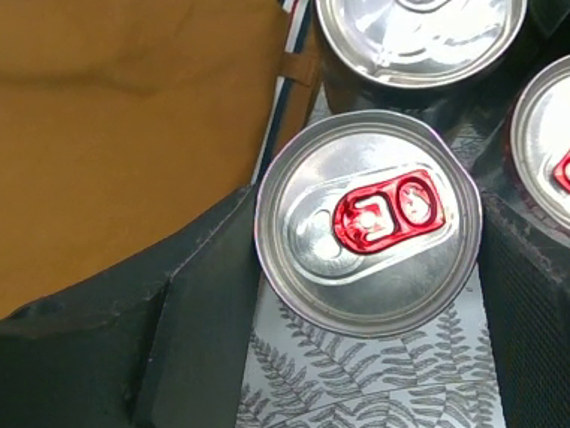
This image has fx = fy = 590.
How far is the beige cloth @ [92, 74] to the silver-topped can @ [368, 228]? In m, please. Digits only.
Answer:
0.189
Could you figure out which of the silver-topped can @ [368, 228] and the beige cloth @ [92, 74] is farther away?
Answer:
beige cloth
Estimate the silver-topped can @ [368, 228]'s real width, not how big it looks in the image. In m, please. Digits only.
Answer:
0.049
